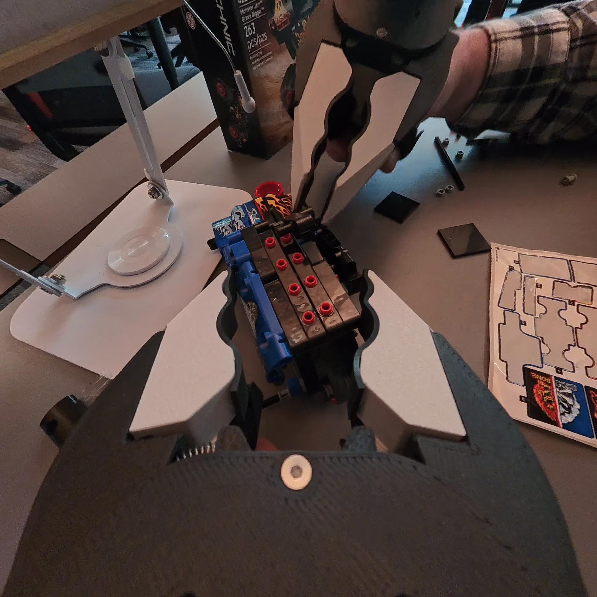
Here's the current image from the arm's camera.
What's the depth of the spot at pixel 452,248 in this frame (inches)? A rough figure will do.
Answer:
about 9in
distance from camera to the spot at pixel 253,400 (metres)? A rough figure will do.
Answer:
about 0.17m
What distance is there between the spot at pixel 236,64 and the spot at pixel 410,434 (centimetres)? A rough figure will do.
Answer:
about 33cm
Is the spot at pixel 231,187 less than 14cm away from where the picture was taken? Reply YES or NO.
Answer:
NO
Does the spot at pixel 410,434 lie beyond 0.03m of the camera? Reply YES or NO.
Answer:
YES
